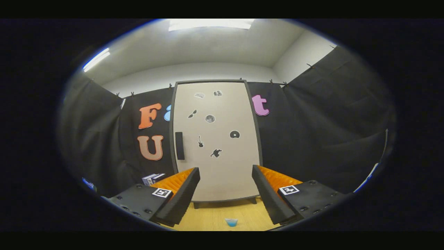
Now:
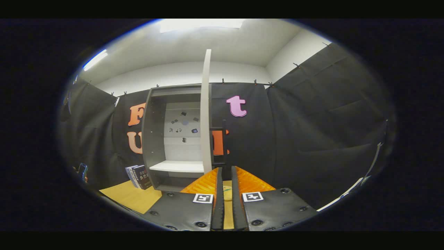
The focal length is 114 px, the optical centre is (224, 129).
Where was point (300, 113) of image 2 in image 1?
[320, 110]
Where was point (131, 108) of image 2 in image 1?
[142, 109]
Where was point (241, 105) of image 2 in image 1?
[263, 104]
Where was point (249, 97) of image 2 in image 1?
[269, 96]
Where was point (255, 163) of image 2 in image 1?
[281, 161]
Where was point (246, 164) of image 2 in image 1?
[273, 162]
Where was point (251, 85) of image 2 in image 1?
[268, 84]
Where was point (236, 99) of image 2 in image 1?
[257, 98]
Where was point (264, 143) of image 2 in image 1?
[287, 142]
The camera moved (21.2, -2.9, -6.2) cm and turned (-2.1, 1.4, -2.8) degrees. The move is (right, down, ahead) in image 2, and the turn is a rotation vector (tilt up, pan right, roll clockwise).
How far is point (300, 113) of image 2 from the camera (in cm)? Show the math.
Same point in image 1: (320, 110)
Lens distortion: too large to triangulate
Depth by eye ≈ 85.9 cm
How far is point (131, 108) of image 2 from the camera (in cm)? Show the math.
Same point in image 1: (142, 109)
Lens distortion: too large to triangulate
Depth by eye ≈ 103.7 cm
